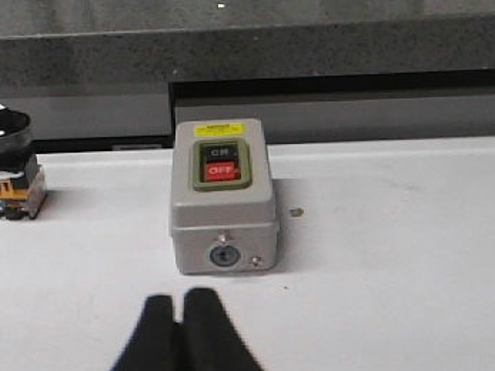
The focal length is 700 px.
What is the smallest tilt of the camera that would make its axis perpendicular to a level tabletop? 58 deg
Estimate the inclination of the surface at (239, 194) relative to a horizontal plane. 10 deg
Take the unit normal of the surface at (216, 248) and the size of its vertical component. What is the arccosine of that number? 88 deg
